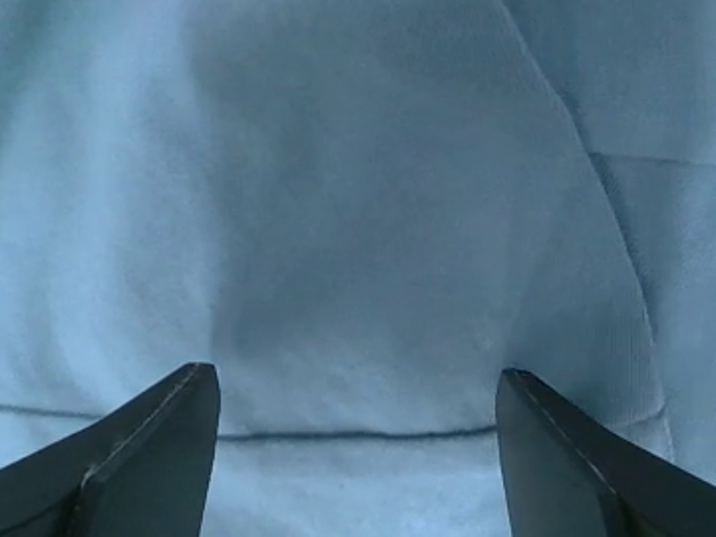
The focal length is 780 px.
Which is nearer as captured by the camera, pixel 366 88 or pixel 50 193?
pixel 366 88

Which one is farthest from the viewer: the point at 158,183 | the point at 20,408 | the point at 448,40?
the point at 20,408

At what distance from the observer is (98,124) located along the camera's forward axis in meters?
0.158

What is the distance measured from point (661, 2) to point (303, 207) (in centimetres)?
7.2

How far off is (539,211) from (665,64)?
0.033 metres

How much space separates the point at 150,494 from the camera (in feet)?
0.340

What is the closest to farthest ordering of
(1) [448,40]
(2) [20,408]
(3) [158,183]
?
(1) [448,40] → (3) [158,183] → (2) [20,408]

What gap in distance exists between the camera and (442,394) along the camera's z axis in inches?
6.17

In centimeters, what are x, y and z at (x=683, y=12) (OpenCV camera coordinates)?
(5.4, -4.2, 12.9)

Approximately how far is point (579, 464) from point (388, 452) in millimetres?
76

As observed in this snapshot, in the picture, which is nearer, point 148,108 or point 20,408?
point 148,108

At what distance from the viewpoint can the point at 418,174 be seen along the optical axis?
14.4 cm

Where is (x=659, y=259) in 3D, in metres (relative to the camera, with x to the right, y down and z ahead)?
(0.055, -0.002, 0.143)

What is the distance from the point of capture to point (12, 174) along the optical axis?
16.8cm

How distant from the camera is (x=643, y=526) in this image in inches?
2.87

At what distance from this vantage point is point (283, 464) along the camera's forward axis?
17.3 centimetres

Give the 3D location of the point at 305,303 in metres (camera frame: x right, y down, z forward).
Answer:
(-0.010, 0.007, 0.154)

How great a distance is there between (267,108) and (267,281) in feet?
0.110

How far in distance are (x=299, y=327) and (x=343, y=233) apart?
2.1 centimetres

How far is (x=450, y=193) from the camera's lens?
5.67 inches

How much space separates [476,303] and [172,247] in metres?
0.062

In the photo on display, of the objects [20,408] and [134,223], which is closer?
[134,223]

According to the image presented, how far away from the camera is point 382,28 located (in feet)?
0.439
